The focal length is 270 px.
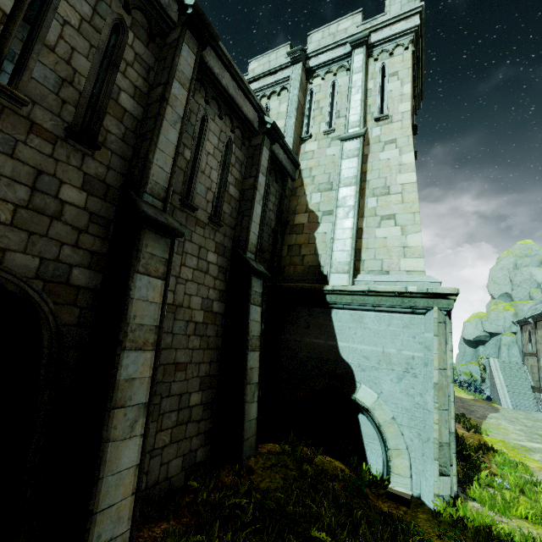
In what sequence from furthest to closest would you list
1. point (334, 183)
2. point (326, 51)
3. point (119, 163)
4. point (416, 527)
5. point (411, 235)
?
1. point (326, 51)
2. point (334, 183)
3. point (411, 235)
4. point (416, 527)
5. point (119, 163)

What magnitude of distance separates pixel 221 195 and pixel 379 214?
4.99 m

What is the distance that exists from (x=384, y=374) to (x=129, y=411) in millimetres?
6033

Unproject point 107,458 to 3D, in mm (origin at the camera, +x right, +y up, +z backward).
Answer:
(-2118, -2438, -3521)

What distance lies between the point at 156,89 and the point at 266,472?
815cm

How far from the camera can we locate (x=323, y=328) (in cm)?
822

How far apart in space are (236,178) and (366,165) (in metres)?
4.73

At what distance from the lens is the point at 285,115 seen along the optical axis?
442 inches

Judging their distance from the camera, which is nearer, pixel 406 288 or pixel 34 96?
pixel 34 96

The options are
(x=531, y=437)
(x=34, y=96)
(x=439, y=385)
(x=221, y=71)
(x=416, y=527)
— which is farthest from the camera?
(x=531, y=437)

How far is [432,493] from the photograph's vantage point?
19.5 feet

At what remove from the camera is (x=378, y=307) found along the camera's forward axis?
24.7 ft

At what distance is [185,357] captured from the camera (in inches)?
229

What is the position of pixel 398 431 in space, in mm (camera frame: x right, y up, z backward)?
(3132, -3944, -6660)

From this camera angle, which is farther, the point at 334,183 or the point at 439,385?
the point at 334,183

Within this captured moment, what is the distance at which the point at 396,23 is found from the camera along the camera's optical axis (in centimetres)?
1020

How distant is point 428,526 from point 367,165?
31.5 feet

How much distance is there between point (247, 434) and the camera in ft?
20.4

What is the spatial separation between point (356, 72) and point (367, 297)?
349 inches

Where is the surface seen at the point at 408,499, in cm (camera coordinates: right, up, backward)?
(293, -487, -578)

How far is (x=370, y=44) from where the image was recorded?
1055cm

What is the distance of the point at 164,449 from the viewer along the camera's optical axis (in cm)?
519
